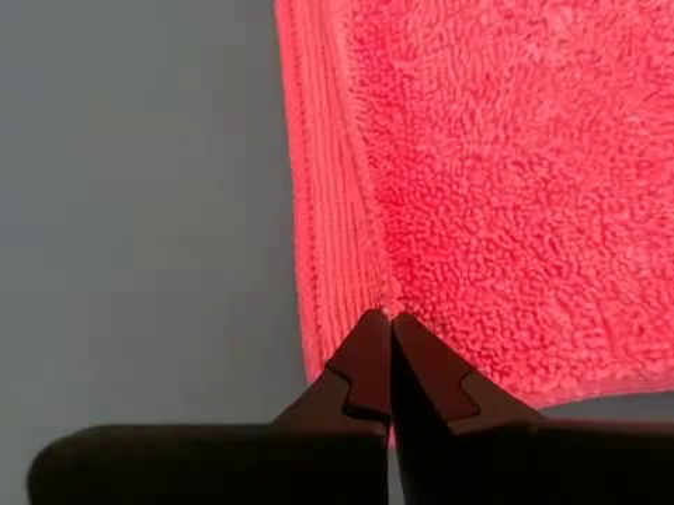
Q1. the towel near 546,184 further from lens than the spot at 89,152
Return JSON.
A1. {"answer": false}

